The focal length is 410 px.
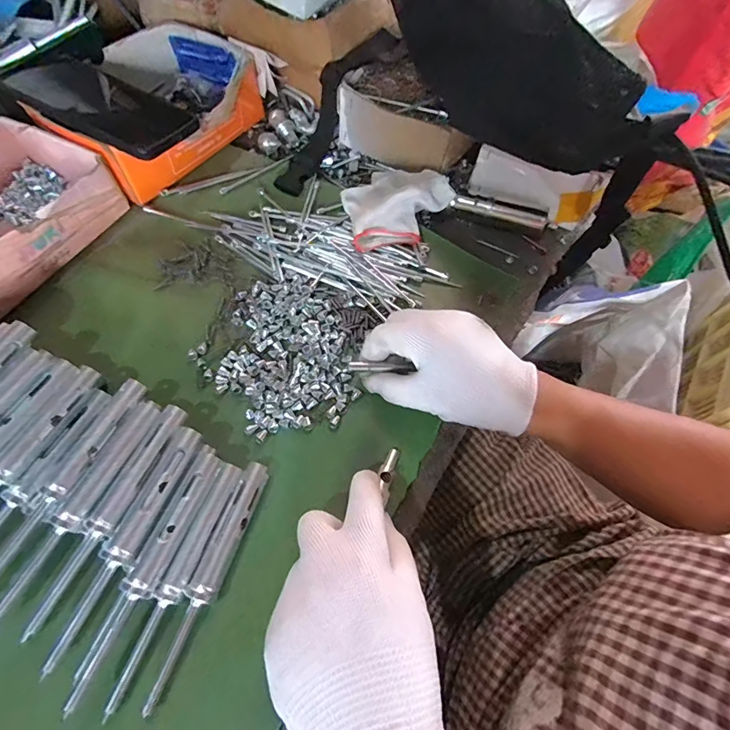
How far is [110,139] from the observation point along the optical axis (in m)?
0.351

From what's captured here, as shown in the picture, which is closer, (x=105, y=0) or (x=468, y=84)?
(x=468, y=84)

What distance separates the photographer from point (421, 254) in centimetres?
38.0

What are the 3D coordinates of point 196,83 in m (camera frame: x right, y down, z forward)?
(-0.191, -0.319, 0.459)

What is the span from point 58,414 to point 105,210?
20.5cm

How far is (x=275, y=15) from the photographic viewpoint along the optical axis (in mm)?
383

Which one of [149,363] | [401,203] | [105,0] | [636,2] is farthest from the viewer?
[636,2]

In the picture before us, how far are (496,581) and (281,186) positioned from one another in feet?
1.488

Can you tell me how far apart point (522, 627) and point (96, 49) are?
2.206 ft

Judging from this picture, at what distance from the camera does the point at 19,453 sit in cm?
26.9

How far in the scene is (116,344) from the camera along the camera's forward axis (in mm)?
335

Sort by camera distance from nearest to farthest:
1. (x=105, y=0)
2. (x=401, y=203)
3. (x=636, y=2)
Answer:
1. (x=401, y=203)
2. (x=105, y=0)
3. (x=636, y=2)

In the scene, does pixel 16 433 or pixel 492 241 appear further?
pixel 492 241

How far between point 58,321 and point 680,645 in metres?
0.460

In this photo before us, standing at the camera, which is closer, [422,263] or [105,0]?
[422,263]

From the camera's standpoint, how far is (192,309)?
0.355m

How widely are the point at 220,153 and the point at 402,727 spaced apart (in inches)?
19.76

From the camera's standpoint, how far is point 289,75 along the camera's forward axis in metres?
0.454

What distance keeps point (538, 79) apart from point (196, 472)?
38.2 centimetres

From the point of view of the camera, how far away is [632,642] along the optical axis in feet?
0.649

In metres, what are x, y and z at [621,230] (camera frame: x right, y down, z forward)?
(0.562, -0.294, 0.888)

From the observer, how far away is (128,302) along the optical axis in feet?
1.158

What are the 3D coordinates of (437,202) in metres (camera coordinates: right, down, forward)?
(0.070, -0.156, 0.390)
